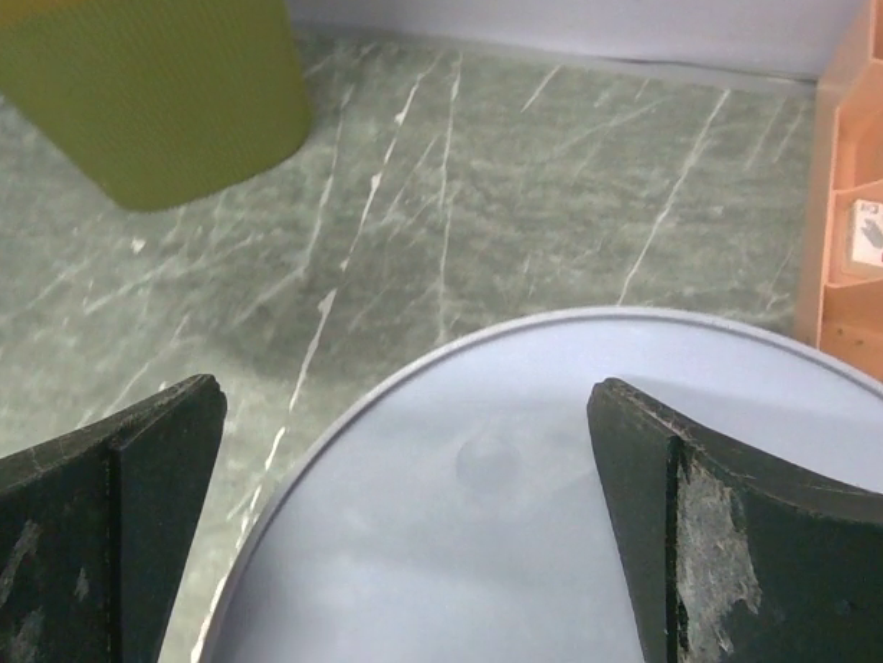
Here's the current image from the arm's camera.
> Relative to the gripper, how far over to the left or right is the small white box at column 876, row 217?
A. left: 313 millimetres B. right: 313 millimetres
B
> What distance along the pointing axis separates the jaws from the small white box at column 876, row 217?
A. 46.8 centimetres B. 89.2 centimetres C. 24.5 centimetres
C
